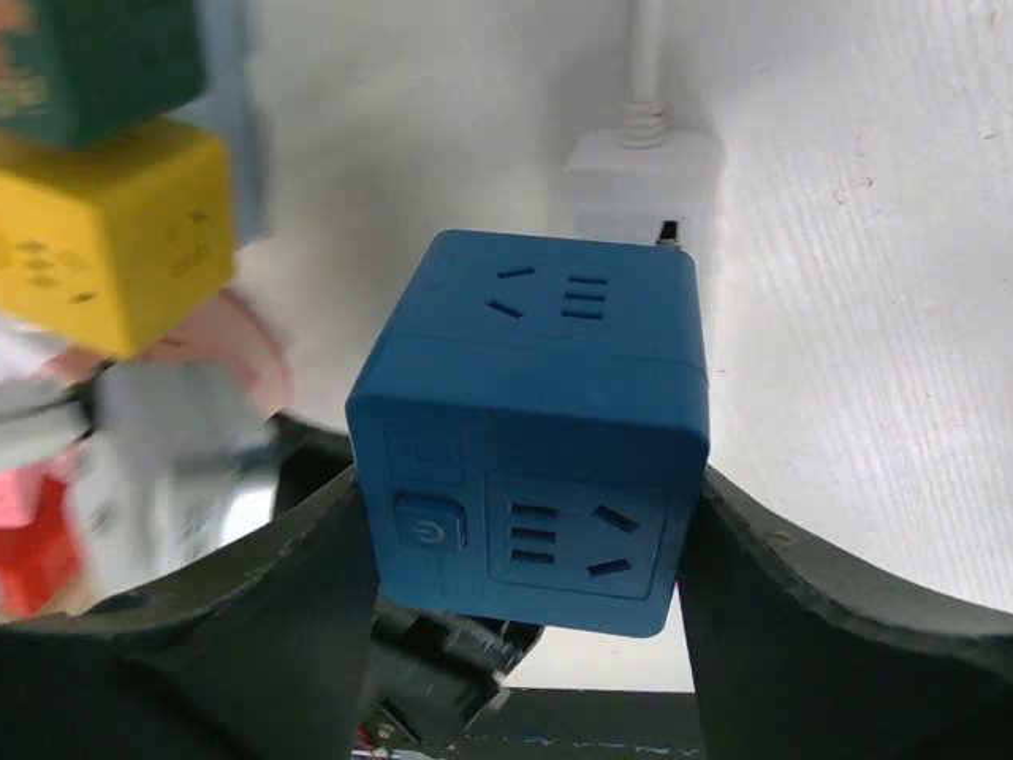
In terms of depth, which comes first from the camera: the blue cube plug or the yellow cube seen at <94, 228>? the blue cube plug
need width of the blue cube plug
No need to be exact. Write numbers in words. two inches
